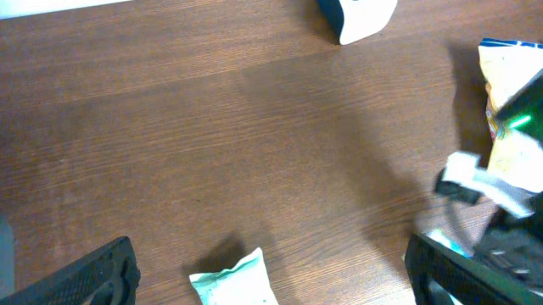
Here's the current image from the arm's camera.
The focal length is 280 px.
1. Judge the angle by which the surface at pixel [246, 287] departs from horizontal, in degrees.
7
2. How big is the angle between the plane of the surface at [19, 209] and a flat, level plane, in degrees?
0
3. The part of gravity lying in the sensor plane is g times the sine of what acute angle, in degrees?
17
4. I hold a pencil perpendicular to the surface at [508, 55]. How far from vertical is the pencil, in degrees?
15
